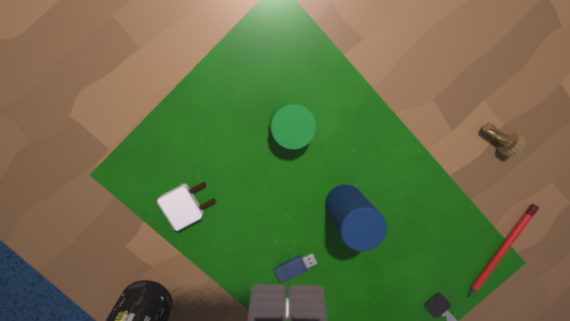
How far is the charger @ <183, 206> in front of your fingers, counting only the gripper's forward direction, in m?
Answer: Around 0.24 m
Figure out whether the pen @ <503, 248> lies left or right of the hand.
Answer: Right
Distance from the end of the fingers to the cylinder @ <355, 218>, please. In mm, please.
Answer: Around 223 mm
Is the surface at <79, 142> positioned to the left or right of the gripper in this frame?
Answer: Left
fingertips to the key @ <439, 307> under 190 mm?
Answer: Nope
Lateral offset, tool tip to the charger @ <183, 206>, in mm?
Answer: Left: 102 mm
